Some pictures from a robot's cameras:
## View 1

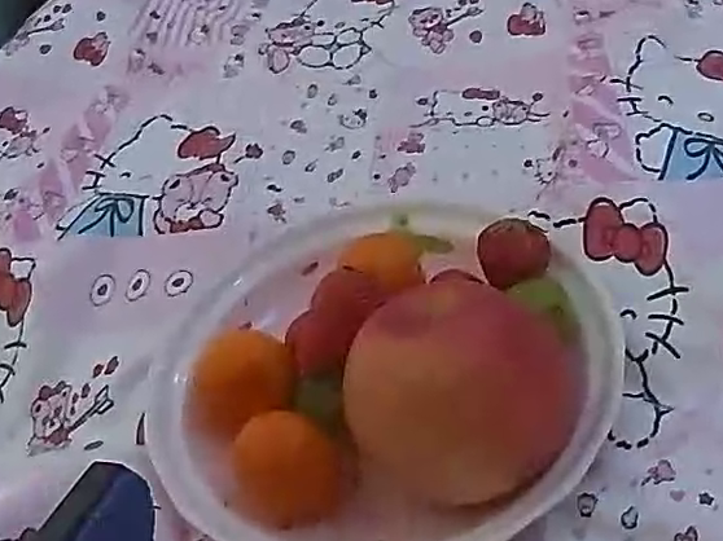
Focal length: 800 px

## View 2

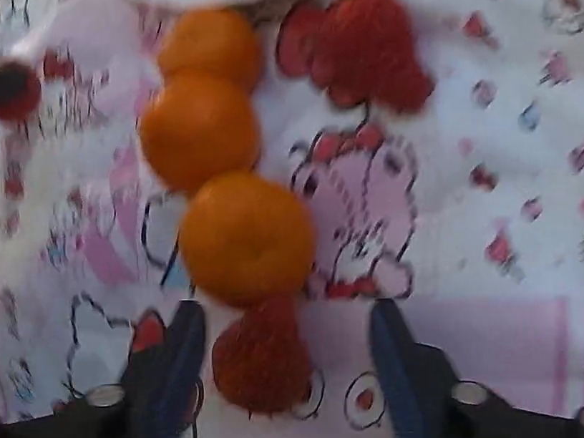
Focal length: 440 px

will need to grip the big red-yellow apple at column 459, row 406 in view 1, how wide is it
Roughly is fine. 8cm
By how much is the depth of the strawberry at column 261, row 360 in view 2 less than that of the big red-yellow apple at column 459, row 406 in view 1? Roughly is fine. 13cm
